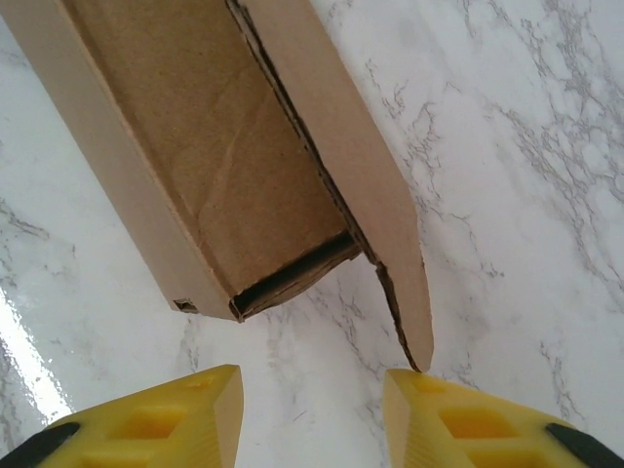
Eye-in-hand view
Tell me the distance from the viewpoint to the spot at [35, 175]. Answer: 21.6cm
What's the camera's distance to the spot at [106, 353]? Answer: 21.7cm
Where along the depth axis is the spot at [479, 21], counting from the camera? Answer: 32.0cm
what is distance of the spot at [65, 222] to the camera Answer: 21.7cm
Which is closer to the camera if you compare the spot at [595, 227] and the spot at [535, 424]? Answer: the spot at [535, 424]
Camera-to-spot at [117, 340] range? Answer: 21.9cm
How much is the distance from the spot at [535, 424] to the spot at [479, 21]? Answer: 34.9cm
